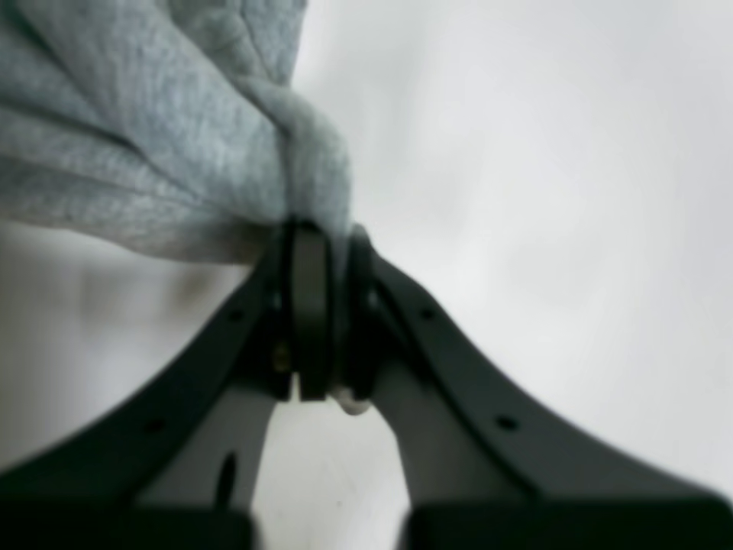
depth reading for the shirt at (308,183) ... 4.5 in.
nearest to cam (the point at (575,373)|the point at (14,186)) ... The point at (14,186).
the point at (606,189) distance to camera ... 7.6 in.
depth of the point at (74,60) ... 4.5 in.
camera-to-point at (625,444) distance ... 8.0 in.
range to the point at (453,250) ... 6.9 in.
